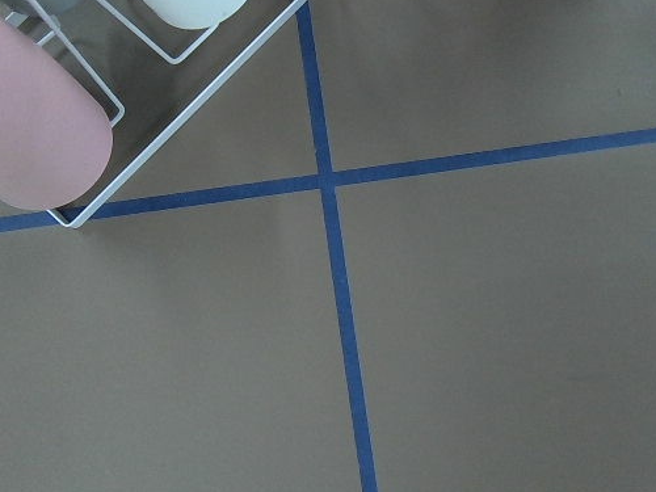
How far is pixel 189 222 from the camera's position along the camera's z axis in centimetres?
40.4

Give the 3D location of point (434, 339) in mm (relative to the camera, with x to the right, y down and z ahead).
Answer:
(70, 61, 403)

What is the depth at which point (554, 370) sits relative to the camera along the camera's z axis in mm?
403

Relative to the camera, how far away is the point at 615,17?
41.4 centimetres

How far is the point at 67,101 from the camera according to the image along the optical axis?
0.995 feet

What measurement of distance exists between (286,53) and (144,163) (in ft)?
0.397

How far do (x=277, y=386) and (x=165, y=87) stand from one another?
0.213 metres

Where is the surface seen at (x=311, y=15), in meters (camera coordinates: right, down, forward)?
(-0.011, -0.157, 0.411)

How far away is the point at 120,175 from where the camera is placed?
0.394 metres

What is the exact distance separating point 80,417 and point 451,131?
1.012 ft

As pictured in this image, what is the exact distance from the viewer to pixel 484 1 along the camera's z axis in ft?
1.355

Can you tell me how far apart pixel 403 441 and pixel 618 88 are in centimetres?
27.5

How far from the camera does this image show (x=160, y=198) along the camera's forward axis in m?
0.404

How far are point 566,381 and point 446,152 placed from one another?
0.168m

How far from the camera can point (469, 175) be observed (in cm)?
40.8

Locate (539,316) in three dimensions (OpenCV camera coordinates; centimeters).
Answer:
(13.9, 4.6, 40.4)

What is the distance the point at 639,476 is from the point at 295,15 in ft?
1.242

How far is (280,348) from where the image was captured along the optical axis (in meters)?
0.401
